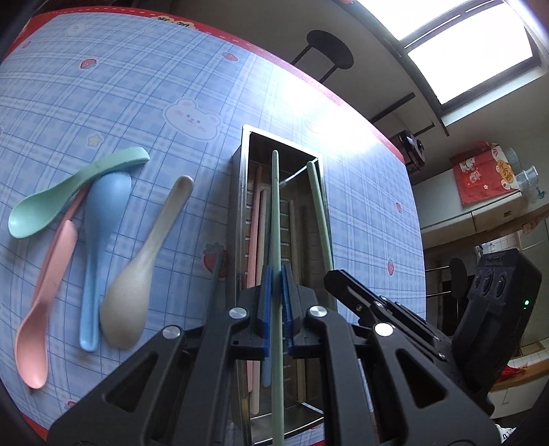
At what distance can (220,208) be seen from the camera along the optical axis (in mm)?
193

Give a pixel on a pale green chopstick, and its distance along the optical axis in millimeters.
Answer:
(275, 206), 148 millimeters

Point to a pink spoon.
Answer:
[44, 295]

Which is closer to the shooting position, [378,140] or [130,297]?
[130,297]

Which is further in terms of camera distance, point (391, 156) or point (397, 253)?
point (391, 156)

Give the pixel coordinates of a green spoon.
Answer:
[65, 196]

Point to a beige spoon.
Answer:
(143,268)

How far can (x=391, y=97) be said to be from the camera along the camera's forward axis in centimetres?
101.4

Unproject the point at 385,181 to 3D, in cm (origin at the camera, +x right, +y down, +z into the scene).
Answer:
(24.3, -8.6, 41.3)

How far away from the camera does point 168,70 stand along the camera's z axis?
19.8 cm

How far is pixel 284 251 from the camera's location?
21.7 centimetres

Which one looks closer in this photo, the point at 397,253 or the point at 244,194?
the point at 244,194

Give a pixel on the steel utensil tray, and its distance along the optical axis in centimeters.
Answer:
(237,206), 16.4 centimeters

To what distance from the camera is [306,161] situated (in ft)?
0.77

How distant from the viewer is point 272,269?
0.13 m

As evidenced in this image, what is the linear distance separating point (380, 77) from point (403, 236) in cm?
106.4

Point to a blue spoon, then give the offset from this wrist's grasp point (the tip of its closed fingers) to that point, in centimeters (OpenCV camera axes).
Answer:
[99, 240], offset (-13.0, -2.0, -1.4)

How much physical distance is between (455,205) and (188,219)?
1.81m

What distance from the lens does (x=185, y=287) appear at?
15.5 centimetres

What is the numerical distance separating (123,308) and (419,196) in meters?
1.99

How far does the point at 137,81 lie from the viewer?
0.17 metres

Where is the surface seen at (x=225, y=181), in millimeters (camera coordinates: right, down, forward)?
(-48, -39, 204)

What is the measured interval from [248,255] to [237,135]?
0.14 meters
